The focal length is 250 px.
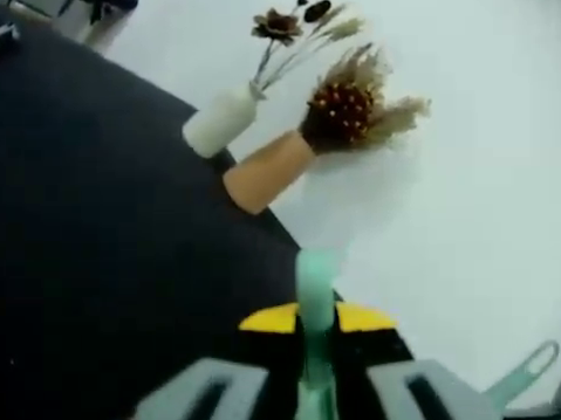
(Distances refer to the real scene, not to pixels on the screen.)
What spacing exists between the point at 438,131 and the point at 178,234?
514mm

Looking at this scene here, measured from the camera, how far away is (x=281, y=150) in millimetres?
359

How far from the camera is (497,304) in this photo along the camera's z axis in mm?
424

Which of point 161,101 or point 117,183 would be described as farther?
point 161,101

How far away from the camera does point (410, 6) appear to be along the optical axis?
1.301 ft

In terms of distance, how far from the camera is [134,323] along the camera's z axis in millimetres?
117

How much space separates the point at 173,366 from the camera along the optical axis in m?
0.118

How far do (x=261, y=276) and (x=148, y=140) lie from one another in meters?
0.213

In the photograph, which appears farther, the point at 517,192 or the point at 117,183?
the point at 517,192

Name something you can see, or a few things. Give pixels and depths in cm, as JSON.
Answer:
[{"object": "mint-green handle", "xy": [314, 286], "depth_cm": 8.2}, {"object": "tan vase", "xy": [265, 171], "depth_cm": 36.3}, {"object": "white wall", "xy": [493, 115], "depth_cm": 38.6}, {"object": "white vase", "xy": [218, 121], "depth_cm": 35.2}]

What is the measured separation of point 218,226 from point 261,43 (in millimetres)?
460

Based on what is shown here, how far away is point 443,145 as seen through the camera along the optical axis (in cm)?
42.9

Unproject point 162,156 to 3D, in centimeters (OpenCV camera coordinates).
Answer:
(-14.4, -6.0, 26.7)

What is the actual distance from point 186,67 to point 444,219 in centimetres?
73.4

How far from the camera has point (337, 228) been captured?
0.498 meters

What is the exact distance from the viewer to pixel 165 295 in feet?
0.510

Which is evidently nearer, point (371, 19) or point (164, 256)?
point (164, 256)

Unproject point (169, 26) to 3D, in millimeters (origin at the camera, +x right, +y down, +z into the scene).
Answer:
(-375, -546, 549)
